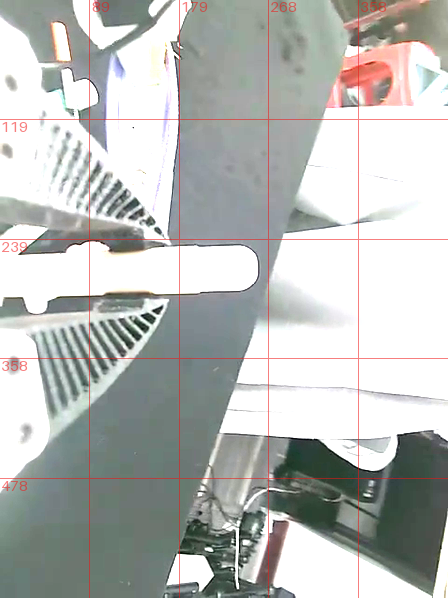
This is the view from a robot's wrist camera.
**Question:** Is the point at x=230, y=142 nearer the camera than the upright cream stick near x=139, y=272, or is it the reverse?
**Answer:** upright cream stick near x=139, y=272

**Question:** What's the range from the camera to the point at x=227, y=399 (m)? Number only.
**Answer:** 0.526

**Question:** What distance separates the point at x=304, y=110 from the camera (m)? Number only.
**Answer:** 0.628

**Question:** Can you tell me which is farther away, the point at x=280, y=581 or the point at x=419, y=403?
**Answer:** point at x=280, y=581

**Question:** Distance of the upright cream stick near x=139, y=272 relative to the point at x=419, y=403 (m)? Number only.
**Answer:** 0.569

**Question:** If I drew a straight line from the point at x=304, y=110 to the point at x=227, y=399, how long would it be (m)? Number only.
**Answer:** 0.430

